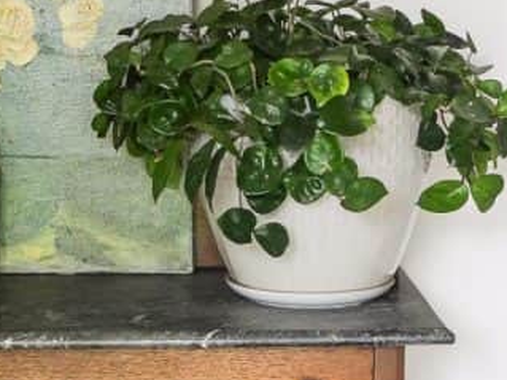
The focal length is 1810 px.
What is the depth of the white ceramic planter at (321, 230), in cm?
226.2
